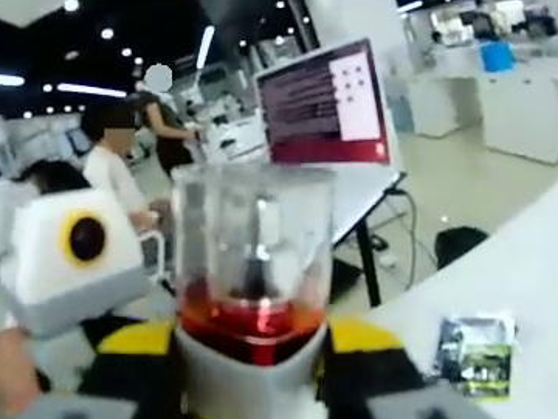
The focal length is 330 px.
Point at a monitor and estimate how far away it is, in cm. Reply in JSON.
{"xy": [321, 103], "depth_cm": 60.9}
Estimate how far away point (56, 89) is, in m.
4.67
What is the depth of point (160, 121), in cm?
216.9
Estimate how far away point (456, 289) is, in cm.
44.5
